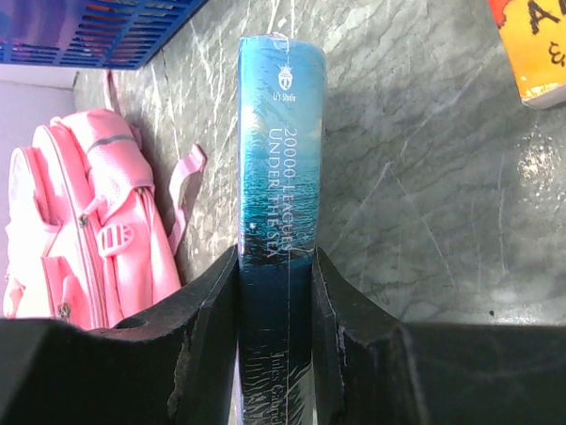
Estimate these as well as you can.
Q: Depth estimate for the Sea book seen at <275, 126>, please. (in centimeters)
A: about 10.4 cm
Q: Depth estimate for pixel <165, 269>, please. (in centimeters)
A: about 38.9 cm
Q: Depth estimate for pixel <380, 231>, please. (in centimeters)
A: about 19.9 cm
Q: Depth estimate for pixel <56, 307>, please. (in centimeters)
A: about 36.6 cm
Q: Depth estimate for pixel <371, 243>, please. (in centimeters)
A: about 20.4 cm
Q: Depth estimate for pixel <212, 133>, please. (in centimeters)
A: about 34.0 cm
